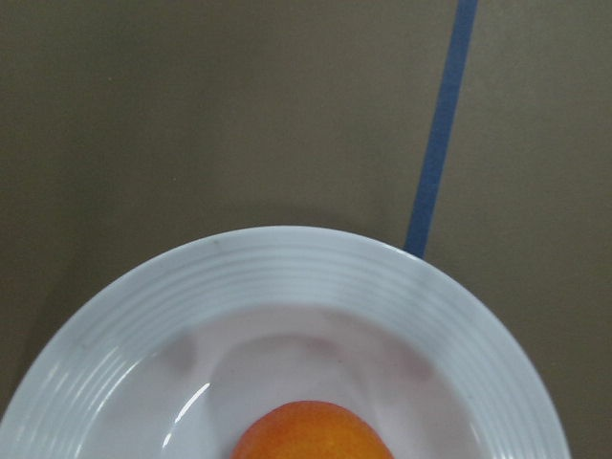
Of the point at (x=222, y=153) and the orange near (x=311, y=434), which has the smaller depth?
the orange near (x=311, y=434)

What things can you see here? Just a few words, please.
A dish, a round orange item, a brown surface with a blue stripe

Is the point at (x=317, y=380) more in the foreground than the point at (x=63, y=20)?
yes

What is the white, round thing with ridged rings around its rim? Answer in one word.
Plate

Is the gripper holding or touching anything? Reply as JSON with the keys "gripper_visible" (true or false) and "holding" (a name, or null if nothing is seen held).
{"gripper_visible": false, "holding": null}

Can you tell how far the point at (x=225, y=260) is from the camera?
~16.2 cm

Looking at this photo, what's the depth of the point at (x=97, y=313)?
~15.6 cm

